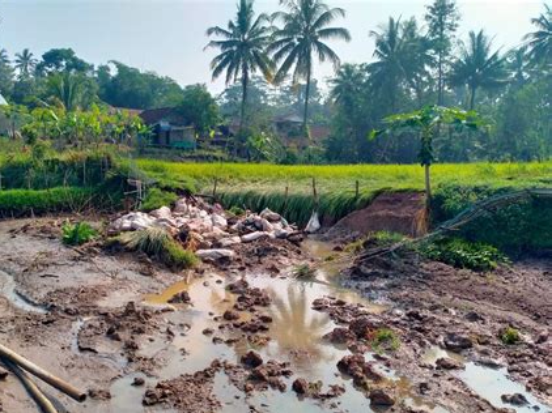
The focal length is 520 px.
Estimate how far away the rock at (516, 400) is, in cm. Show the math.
Endpoints: (501, 399), (527, 399)
Actual span ~ 30.8 cm
Span in pixels = 527 - 501 = 26 px
Distance = focal length * actual span / span in pixels = 520 * 30.8 / 26 = 616.0 cm
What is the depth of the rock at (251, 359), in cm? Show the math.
Endpoints: (240, 359), (263, 359)
Actual span ~ 30.8 cm
Span in pixels = 263 - 240 = 23 px
Distance = focal length * actual span / span in pixels = 520 * 30.8 / 23 = 696.3 cm
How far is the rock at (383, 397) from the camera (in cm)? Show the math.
Endpoints: (368, 398), (394, 398)
Actual span ~ 29.9 cm
Span in pixels = 394 - 368 = 26 px
Distance = focal length * actual span / span in pixels = 520 * 29.9 / 26 = 598.0 cm
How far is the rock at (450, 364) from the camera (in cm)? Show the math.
Endpoints: (435, 362), (463, 365)
Actual span ~ 38.3 cm
Span in pixels = sqrt((463 - 435)**2 + (365 - 362)**2) = 28 px
Distance = focal length * actual span / span in pixels = 520 * 38.3 / 28 = 711.3 cm
